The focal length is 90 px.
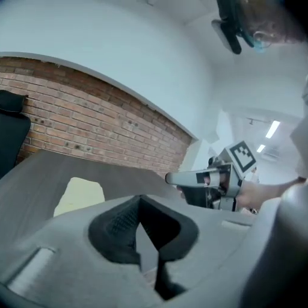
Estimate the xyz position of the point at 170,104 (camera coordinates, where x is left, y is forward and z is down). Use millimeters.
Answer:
(-177, 880, -514)

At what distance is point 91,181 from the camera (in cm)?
43.5

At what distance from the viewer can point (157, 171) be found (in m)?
1.26

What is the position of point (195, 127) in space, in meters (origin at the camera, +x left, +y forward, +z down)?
(-0.635, 1.306, -0.387)

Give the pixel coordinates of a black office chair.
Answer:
[1, 138]

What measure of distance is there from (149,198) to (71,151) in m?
0.82

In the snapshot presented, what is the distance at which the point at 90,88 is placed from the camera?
51.0 centimetres

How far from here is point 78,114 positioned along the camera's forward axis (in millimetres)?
531

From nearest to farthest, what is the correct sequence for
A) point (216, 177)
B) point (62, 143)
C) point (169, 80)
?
point (216, 177)
point (62, 143)
point (169, 80)

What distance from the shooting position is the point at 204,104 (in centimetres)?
131.4

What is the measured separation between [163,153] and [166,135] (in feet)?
0.77

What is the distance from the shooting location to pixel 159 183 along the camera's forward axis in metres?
0.84

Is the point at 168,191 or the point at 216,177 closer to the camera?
the point at 216,177

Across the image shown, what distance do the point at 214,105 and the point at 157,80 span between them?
3.892ft

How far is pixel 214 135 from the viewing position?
55.10 inches

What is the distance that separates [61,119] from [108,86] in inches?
18.43

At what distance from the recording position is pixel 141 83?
24.90 inches

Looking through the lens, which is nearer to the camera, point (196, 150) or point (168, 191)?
point (168, 191)
